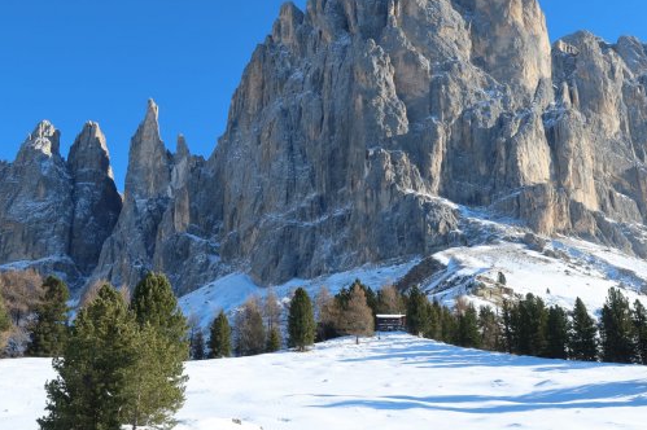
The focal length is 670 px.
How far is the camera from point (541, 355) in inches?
2668

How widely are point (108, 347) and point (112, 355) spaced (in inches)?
11.3

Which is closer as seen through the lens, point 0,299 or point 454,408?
point 454,408

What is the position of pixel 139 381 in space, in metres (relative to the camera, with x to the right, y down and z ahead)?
(-5.91, 5.40, 22.55)

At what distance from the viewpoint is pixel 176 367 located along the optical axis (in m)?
25.6

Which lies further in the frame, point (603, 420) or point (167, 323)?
point (167, 323)

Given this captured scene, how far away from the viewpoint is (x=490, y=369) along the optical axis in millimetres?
48845

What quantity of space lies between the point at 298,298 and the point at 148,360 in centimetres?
4827

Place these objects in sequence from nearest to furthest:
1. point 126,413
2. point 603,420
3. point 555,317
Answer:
point 126,413 < point 603,420 < point 555,317

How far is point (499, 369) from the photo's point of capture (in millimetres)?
48751

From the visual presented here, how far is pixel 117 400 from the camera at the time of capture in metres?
22.4

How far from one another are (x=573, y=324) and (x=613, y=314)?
5094 mm

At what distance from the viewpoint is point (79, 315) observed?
2385 cm

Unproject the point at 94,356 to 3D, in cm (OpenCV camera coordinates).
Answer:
(-749, 467, 2301)

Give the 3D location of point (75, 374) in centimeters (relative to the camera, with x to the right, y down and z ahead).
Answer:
(-801, 521, 2286)

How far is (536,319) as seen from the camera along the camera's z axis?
70.0 meters

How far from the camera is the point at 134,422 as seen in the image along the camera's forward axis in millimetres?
22644

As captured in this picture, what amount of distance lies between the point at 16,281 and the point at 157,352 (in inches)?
2281

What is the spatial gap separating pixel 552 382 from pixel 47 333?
137 ft

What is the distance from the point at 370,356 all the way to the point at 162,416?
3777cm

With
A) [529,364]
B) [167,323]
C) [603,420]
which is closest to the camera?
[603,420]

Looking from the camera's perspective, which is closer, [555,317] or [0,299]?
[0,299]

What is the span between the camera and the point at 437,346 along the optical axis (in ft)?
209
